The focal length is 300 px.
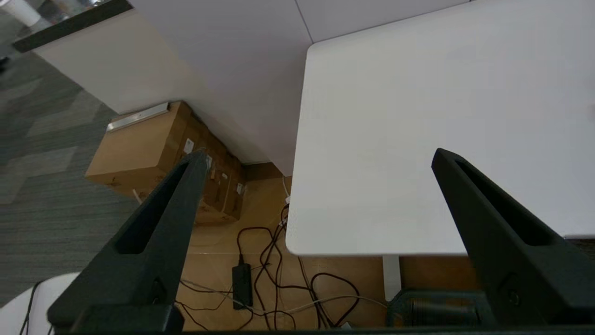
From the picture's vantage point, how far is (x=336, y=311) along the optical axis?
1197 mm

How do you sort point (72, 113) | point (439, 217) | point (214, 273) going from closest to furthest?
point (439, 217)
point (214, 273)
point (72, 113)

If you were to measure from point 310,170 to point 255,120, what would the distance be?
62.5cm

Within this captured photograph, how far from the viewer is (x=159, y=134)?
1.164m

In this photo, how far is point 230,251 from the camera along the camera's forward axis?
1507mm

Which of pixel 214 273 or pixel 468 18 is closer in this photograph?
pixel 468 18

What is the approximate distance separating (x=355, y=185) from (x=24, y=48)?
1.237m

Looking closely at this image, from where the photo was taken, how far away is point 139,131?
4.024ft

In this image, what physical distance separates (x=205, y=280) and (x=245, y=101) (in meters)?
0.921

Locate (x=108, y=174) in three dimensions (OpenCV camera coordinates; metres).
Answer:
(-0.768, 0.013, 1.179)

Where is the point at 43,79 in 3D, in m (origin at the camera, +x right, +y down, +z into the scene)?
(-3.445, -1.229, 3.967)

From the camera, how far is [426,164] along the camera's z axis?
55.6 centimetres

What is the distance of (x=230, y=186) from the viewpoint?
1.538 meters

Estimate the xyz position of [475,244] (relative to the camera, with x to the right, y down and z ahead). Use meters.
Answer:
(0.055, 0.023, 0.095)

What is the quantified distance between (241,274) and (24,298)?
805 millimetres

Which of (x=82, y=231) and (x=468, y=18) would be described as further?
(x=82, y=231)

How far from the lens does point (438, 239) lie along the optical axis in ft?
1.595

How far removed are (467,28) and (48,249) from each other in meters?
2.782

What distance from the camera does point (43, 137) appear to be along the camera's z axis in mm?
3088

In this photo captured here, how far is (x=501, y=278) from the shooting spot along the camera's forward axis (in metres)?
0.082

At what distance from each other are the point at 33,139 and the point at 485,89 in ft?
13.493

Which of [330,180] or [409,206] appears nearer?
[409,206]

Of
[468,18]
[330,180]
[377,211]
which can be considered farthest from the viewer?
[468,18]
